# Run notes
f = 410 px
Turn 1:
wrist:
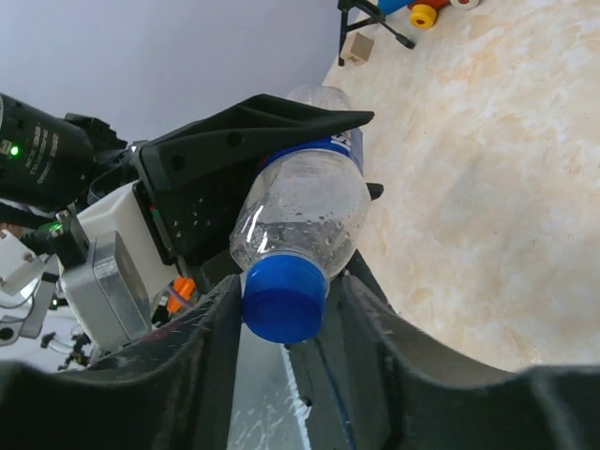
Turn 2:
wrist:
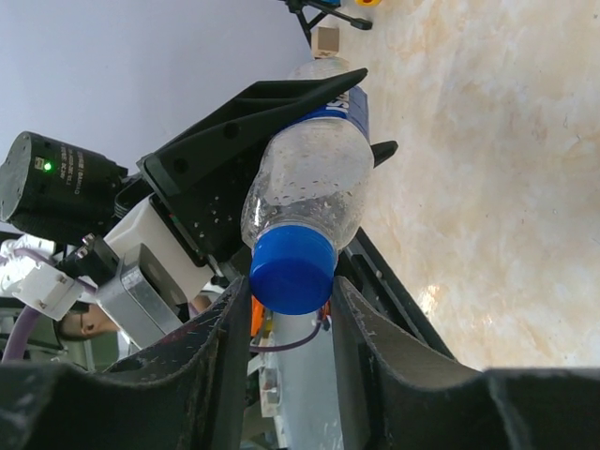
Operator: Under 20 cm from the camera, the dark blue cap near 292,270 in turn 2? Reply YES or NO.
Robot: YES
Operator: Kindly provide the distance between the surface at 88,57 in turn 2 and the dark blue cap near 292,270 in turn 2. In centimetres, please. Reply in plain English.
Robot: Close to 67.2 cm.
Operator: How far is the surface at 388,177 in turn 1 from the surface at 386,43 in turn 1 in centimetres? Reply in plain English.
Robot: About 21.5 cm.
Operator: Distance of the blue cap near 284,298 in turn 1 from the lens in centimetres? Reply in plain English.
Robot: I'd estimate 13.7 cm.
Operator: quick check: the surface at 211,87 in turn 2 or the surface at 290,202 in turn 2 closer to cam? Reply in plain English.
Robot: It's the surface at 290,202 in turn 2.
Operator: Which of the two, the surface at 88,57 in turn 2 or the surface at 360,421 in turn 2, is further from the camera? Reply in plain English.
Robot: The surface at 88,57 in turn 2 is farther.
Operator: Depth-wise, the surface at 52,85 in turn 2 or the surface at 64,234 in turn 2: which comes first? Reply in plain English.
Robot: Looks like the surface at 64,234 in turn 2.
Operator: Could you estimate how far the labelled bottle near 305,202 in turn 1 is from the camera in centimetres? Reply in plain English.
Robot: Around 17.5 cm.
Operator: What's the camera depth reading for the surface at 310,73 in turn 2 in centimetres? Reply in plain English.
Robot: 27.3 cm, roughly.
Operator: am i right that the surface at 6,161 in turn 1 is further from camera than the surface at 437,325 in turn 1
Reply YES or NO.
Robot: NO
